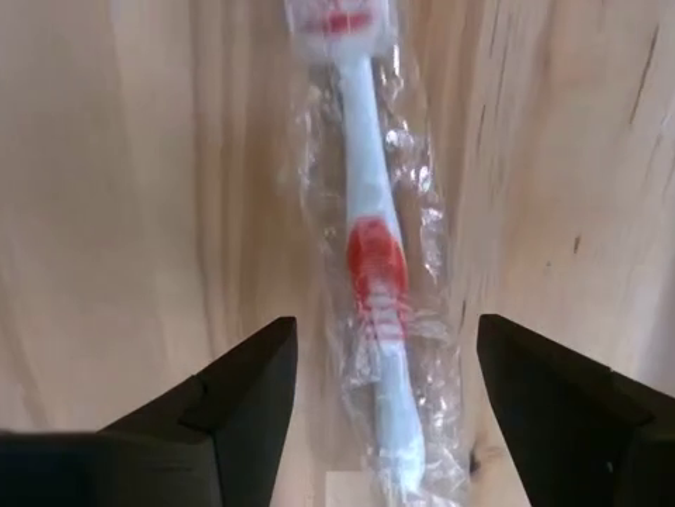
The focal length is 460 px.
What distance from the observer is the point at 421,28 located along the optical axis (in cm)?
9.2

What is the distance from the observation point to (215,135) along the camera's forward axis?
10.0 cm

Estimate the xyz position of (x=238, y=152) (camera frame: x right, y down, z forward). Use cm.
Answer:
(-2.2, -2.2, 10.2)

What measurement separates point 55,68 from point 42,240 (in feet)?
0.131

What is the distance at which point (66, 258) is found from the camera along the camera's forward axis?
0.366ft

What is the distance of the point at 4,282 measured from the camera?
114 mm

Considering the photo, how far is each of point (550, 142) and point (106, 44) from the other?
97 millimetres

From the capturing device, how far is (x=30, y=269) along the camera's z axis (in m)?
0.113

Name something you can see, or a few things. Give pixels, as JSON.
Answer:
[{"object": "clear-wrapped toothbrush", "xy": [371, 268]}]

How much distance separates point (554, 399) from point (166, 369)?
98mm

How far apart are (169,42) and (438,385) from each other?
10.8 cm

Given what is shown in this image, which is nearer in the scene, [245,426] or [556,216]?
[245,426]

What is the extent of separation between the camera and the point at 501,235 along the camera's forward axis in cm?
11.1

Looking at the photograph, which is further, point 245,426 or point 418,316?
point 418,316

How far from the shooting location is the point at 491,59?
0.309 feet

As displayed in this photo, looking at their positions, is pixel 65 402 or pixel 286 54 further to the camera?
pixel 65 402

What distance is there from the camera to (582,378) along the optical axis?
71 millimetres

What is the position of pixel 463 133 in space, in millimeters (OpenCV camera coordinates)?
(28, -27, 100)
